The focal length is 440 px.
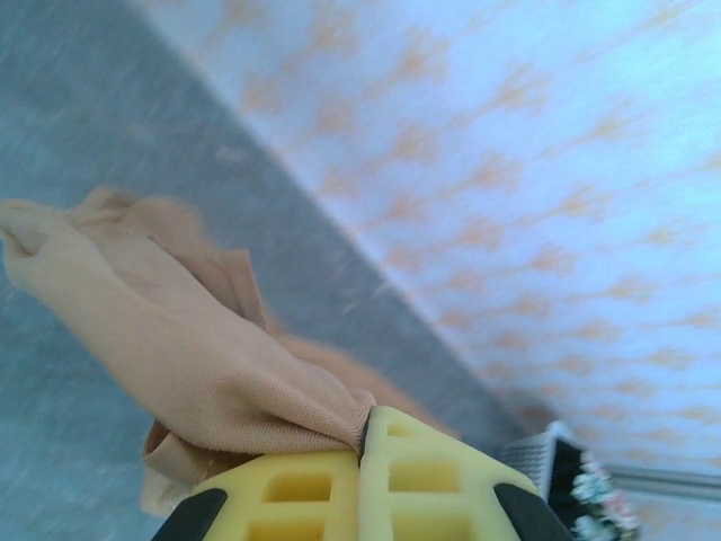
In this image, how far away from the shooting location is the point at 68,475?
340 mm

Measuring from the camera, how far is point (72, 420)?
34.9cm

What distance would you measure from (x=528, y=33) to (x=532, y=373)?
0.531 metres

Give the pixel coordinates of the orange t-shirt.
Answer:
(169, 339)

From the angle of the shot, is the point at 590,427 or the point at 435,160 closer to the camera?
the point at 435,160

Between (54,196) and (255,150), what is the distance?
22.5 centimetres

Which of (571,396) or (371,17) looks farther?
(571,396)

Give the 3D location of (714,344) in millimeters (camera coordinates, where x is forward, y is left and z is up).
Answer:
(536, -439, -89)

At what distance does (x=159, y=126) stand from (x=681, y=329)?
0.646 m

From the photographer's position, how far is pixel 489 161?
0.467m

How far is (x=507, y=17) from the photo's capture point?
1.191 feet

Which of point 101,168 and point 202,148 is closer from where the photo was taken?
point 101,168

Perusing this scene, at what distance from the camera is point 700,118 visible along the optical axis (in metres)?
0.366

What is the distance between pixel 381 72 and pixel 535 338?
44.0 cm

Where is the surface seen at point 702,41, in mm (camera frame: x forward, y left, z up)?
(329, -259, 172)

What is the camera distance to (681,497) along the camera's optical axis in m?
0.766

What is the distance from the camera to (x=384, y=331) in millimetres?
625

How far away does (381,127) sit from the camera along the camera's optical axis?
0.484m
